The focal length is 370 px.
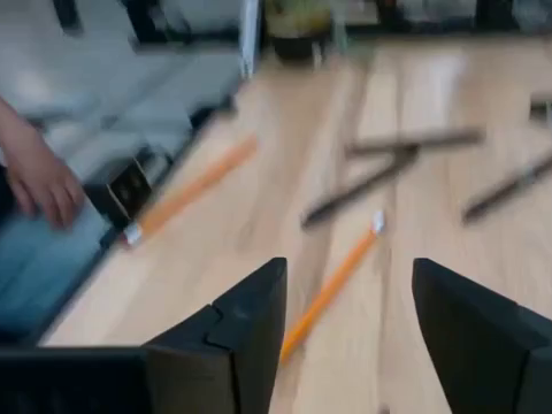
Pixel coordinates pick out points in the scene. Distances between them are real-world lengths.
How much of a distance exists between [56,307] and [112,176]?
0.360 feet

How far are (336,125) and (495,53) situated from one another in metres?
0.286

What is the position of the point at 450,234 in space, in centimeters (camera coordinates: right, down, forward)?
(13.6, 2.1, 27.8)

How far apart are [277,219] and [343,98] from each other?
0.225 m

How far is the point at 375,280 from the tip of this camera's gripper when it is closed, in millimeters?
164

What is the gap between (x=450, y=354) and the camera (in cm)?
7.9

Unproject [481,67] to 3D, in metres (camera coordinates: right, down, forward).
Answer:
(0.277, -0.189, 0.476)

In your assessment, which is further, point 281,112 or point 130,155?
point 281,112

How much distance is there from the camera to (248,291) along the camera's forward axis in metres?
0.081

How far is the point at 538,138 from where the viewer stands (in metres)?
0.345

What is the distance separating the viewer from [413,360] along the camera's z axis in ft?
0.701

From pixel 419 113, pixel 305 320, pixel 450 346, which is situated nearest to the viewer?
pixel 450 346

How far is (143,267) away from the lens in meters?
0.311

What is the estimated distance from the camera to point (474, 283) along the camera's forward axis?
8.2cm

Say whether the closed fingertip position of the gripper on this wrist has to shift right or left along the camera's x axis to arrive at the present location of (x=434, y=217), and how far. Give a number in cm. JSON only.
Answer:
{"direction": "right", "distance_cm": 10.8}

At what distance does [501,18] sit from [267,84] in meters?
0.372

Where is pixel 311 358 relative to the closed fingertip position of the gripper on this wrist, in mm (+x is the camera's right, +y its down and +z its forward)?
(0, 74, 120)

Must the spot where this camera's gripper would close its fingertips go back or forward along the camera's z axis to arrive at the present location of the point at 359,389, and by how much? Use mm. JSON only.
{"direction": "forward", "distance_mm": 101}

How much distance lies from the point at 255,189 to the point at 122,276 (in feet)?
0.449

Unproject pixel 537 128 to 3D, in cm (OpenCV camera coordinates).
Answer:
(27.0, -8.2, 35.8)

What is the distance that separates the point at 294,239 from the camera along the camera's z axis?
0.303 m

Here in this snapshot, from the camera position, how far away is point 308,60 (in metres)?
0.554

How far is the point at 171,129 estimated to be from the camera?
486 millimetres

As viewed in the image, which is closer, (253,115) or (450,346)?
(450,346)

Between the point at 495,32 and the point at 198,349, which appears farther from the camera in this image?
the point at 495,32

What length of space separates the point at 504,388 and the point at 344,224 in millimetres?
248

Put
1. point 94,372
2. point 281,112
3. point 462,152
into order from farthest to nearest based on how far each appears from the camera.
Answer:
point 281,112
point 462,152
point 94,372
